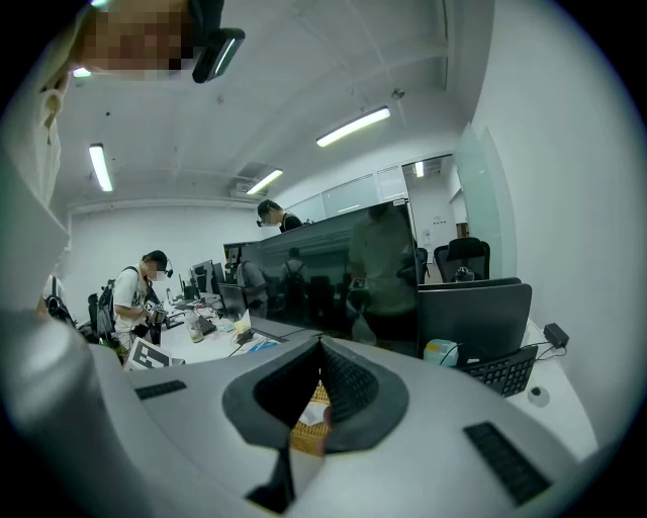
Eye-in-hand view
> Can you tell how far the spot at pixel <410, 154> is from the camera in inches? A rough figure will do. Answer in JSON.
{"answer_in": 80}
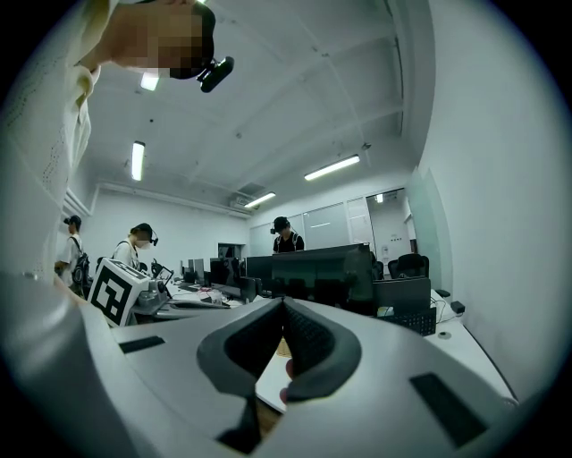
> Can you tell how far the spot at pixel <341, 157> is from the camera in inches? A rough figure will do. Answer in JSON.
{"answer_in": 116}
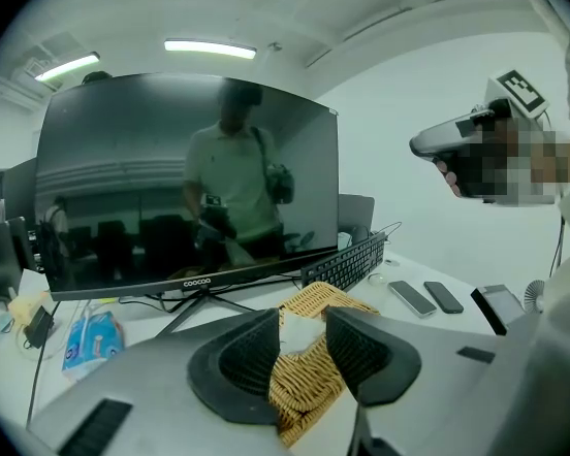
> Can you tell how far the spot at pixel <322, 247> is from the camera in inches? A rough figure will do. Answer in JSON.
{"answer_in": 14}
